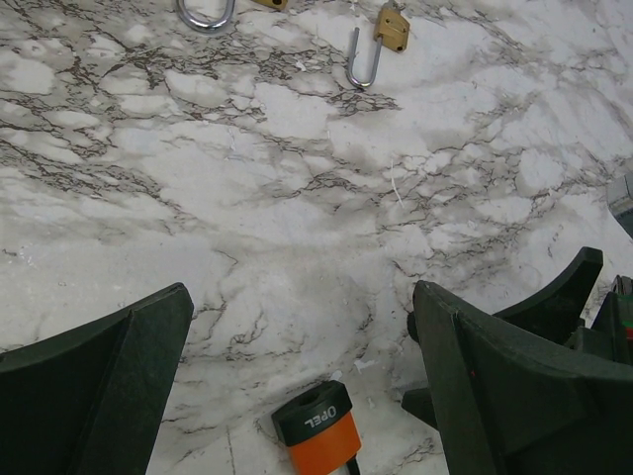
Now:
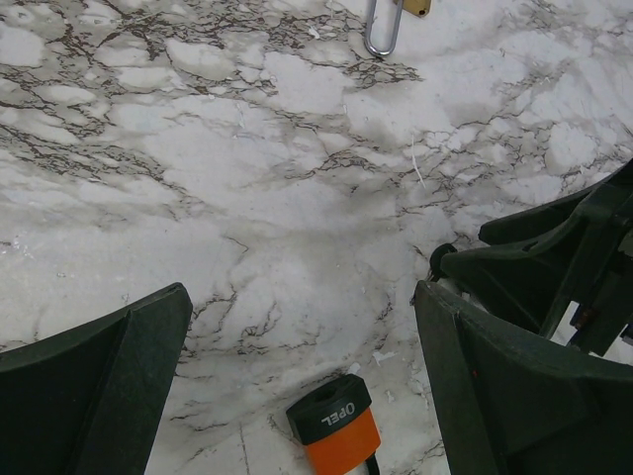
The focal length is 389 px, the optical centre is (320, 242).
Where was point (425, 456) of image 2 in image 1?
[405, 461]
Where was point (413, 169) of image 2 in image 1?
[392, 190]
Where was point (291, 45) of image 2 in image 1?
[279, 76]
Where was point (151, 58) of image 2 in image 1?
[151, 87]
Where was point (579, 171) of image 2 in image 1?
[547, 193]
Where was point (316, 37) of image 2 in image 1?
[302, 69]
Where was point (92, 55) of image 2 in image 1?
[97, 84]
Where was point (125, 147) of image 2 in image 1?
[125, 167]
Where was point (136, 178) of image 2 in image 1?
[135, 195]
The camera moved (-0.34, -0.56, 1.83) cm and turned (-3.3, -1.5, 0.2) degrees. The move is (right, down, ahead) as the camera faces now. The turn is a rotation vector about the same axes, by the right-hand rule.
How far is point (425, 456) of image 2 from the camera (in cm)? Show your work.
In image 1: (405, 461)
Lens distortion: small
Corrected for the turn = (405, 461) rotated by (3.3, 1.5, -0.2) degrees = (414, 433)
Shift in y = 433 − 456 = -23 px
Pixels from centre = 433 − 242 = 191 px
Depth = (focal length × move down − pixels from centre × move ahead) / shift = (389 × (-0.56) − 191 × 1.83) / (-23) = (-217.84 − 349.53) / (-23) = -567.37 / (-23) = 24.7 cm
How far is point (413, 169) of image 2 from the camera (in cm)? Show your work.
In image 1: (392, 190)
Lens distortion: small
Corrected for the turn = (392, 190) rotated by (3.3, 1.5, -0.2) degrees = (403, 166)
Shift in x = 403 − 413 = -10 px
Pixels from centre = 403 − 320 = 83 px
Depth = (focal length × move right − pixels from centre × move ahead) / shift = (389 × (-0.34) − 83 × 1.83) / (-10) = (-132.26 − 151.89) / (-10) = -284.15 / (-10) = 28.4 cm
